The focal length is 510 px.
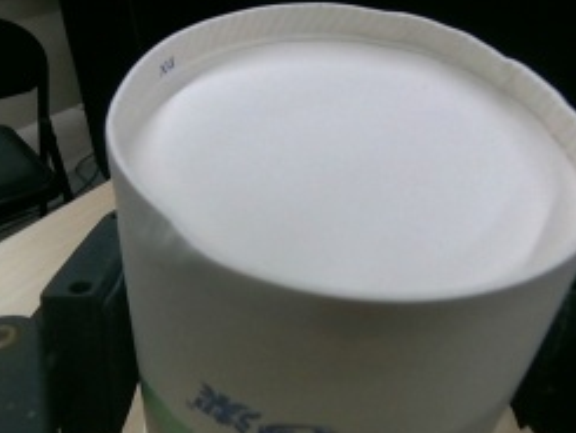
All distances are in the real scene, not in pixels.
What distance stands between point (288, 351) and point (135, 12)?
1437mm

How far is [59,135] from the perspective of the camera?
180.3cm

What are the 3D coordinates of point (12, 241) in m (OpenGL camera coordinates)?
(-0.274, -0.025, -0.492)

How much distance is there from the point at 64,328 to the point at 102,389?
0.035ft

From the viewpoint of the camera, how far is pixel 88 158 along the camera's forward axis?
187.0cm

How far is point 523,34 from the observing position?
27.06 inches

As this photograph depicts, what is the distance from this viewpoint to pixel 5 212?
1025 mm

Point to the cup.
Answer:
(346, 274)

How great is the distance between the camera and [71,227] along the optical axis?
51.5 centimetres

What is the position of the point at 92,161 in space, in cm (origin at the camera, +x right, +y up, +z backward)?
(-73.4, 20.8, -187.0)

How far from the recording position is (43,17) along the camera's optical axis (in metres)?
1.641

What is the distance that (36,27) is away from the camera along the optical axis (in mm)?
1635

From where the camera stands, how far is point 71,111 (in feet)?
6.101
